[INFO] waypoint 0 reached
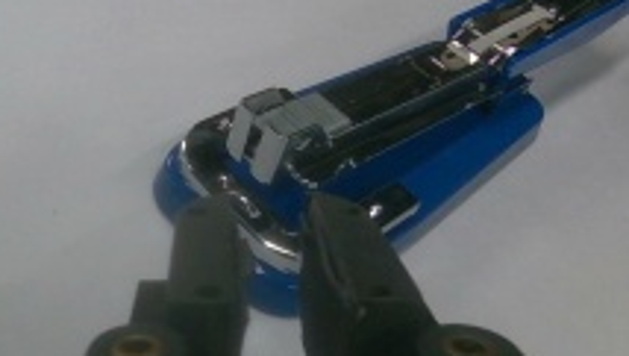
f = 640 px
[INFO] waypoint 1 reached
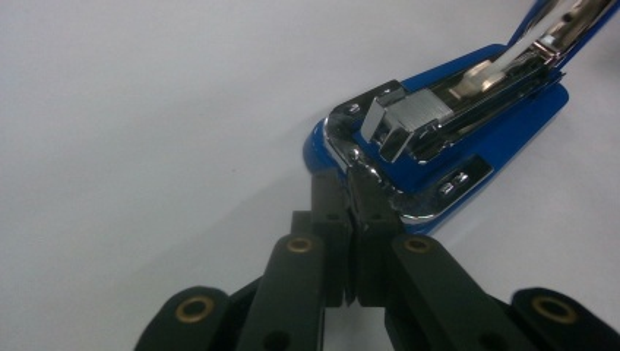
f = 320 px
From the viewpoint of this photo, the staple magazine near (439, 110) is 0.10 m away.
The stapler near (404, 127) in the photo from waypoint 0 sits 0.18 m from the camera.
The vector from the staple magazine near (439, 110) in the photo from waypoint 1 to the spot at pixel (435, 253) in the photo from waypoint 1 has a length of 0.05 m.
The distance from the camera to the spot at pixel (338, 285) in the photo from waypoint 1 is 0.07 m.
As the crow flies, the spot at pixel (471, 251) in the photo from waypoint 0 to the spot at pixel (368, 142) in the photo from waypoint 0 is 0.05 m.
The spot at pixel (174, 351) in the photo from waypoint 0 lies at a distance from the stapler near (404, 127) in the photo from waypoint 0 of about 0.12 m.
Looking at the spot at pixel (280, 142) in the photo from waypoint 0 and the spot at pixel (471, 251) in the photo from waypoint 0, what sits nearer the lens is the spot at pixel (280, 142) in the photo from waypoint 0.
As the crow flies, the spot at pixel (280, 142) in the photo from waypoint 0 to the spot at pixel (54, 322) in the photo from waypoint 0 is 0.06 m.
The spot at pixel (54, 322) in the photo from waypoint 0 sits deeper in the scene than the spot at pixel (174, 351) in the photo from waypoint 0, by 0.06 m.
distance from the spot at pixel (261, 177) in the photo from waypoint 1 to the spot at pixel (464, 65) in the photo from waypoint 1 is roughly 0.12 m
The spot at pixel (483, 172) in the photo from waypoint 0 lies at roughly 0.20 m from the camera.
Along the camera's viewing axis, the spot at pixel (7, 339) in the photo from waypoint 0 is 0.13 m out.
